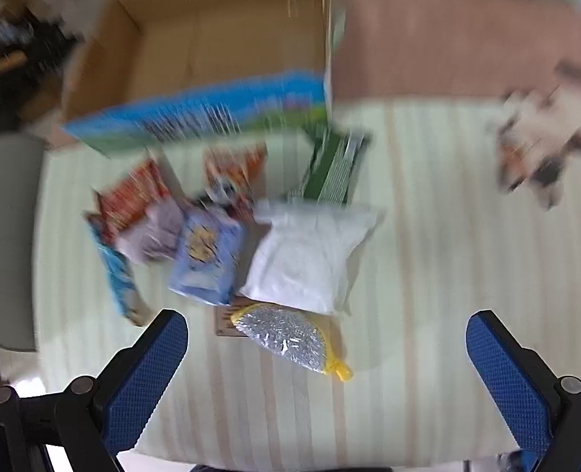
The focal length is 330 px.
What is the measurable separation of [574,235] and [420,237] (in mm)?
226

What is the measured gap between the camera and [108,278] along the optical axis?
1.345 ft

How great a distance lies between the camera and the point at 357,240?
370 millimetres

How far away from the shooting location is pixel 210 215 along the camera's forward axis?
0.382 metres

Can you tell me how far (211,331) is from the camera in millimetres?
387

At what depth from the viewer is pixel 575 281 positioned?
31.6 cm

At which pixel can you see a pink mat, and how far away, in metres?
[481,49], 0.370 metres

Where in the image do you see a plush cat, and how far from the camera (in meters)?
[555, 131], 0.340 meters

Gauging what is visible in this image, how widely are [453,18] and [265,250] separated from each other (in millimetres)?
436

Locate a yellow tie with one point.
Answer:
[343, 371]

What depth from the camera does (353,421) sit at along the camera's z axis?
1.145ft

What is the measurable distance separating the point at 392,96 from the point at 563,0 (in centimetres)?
77.6

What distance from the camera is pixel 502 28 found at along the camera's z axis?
368mm

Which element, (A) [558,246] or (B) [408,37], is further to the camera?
(B) [408,37]

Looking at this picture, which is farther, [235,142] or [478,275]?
[235,142]

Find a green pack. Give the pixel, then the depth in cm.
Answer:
(332, 166), 38.2 cm

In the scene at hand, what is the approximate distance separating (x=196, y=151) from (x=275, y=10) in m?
0.245

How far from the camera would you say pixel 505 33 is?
367 millimetres

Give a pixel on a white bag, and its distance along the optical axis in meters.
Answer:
[308, 255], 0.358 meters

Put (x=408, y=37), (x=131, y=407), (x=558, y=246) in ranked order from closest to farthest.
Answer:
(x=131, y=407)
(x=558, y=246)
(x=408, y=37)

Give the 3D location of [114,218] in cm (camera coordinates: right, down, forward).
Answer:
(-23.3, -1.9, 39.8)

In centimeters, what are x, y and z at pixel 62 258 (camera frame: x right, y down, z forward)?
(-36.4, 4.1, 44.0)
